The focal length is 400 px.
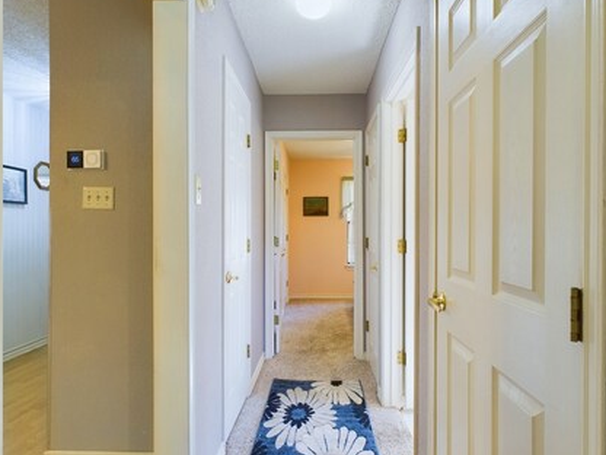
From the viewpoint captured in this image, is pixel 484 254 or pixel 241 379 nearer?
pixel 484 254

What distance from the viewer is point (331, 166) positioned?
661 centimetres

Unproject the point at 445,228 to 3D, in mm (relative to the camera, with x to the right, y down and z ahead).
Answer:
(484, 0, 1344)

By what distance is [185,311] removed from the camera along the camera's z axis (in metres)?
1.50

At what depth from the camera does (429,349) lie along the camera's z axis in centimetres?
154

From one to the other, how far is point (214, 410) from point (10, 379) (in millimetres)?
2074

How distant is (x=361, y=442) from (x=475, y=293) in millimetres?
1453

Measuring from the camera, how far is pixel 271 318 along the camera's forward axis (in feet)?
12.1

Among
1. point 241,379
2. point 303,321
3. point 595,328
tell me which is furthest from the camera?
point 303,321

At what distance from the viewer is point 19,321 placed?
3.54 meters

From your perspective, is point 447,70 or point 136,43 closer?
point 447,70

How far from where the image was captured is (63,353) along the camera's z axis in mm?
1998

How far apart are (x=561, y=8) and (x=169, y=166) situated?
1.25m

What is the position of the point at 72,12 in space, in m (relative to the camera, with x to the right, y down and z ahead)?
(-1.16, -1.08, 1.96)

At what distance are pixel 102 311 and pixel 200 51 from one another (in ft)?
4.35

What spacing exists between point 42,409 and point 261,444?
60.0 inches

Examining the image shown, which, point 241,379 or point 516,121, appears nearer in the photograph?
point 516,121

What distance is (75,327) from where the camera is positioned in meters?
1.99

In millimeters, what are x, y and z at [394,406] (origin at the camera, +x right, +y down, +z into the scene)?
(593, 1156, 2615)

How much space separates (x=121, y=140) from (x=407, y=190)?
1.78 metres

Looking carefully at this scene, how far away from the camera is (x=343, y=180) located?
658 centimetres

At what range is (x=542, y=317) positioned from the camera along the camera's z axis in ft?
2.63

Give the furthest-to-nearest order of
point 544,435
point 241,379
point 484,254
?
point 241,379
point 484,254
point 544,435
